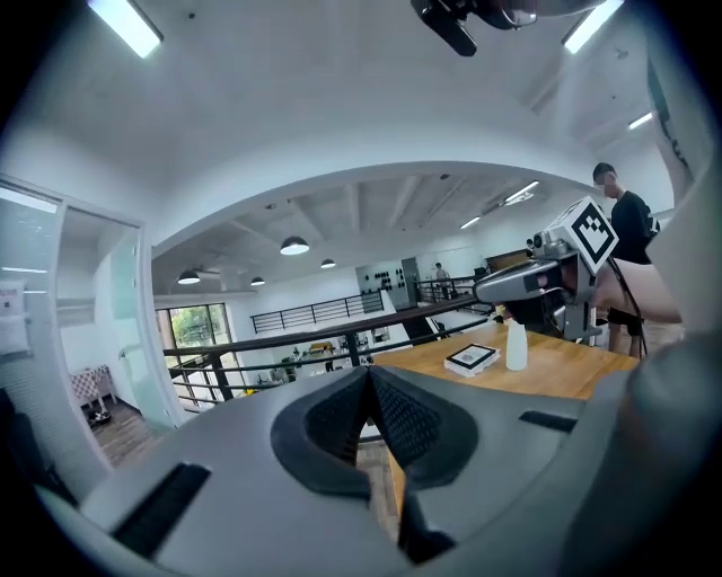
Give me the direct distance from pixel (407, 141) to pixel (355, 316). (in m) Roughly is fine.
7.0 m
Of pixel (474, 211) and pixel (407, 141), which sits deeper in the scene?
pixel (474, 211)
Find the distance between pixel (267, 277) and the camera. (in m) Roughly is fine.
7.4 m
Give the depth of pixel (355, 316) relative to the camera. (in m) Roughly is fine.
7.7 m
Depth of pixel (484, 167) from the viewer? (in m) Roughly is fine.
1.3 m
